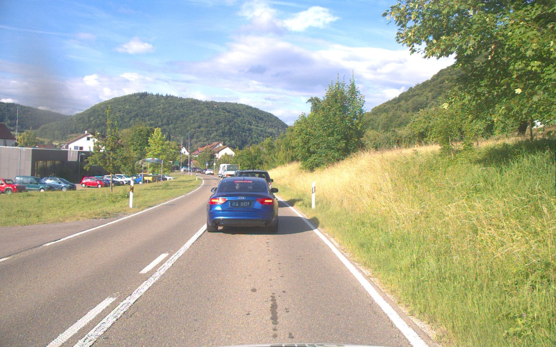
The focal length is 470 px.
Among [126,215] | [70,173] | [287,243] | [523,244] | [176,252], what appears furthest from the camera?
[70,173]

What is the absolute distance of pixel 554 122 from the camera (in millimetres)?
9888

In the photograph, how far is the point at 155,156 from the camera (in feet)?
235

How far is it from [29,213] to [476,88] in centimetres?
2029

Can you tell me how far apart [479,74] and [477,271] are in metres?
6.77

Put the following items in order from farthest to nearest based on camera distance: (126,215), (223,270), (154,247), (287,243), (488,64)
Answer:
(126,215) > (488,64) > (287,243) > (154,247) > (223,270)

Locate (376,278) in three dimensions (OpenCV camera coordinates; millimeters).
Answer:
(1397, 1540, 6983)

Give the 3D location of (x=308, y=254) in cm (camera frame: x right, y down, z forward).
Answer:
(49, 151, 888)

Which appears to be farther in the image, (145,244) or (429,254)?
(145,244)

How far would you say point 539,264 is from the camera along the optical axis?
6205 mm

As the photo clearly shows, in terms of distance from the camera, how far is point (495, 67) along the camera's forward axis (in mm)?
11515

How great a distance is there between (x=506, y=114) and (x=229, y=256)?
748cm

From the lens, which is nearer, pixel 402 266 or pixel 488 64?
pixel 402 266

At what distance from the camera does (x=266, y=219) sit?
11072 mm

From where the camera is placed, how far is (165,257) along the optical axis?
27.4 ft

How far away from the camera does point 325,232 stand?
39.7 feet

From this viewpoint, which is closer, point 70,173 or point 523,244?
point 523,244

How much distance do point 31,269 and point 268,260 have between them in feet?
12.3

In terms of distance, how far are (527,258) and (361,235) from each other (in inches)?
178

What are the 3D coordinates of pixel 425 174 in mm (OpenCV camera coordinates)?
(5831, 151, 19076)

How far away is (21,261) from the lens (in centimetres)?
772

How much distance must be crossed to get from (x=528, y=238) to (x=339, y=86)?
33925 mm

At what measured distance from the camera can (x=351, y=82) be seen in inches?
1623
